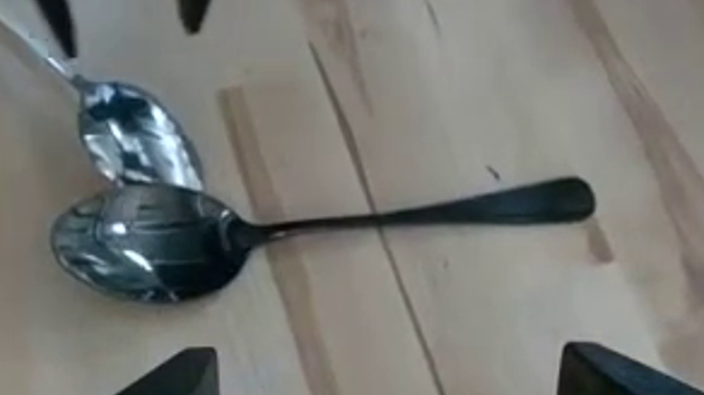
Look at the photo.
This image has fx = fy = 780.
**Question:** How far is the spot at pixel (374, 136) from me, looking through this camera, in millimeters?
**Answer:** 315 millimeters from the camera.

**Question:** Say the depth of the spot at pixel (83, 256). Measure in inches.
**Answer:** The camera is 9.9 inches from the spot at pixel (83, 256).

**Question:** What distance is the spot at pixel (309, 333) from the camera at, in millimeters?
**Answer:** The spot at pixel (309, 333) sits about 279 millimeters away.

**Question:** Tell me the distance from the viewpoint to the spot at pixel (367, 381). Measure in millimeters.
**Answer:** Roughly 276 millimeters.

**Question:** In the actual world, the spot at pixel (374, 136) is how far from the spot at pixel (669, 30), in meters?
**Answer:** Around 0.149 meters.

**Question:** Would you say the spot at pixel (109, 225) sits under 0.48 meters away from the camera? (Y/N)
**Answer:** Y

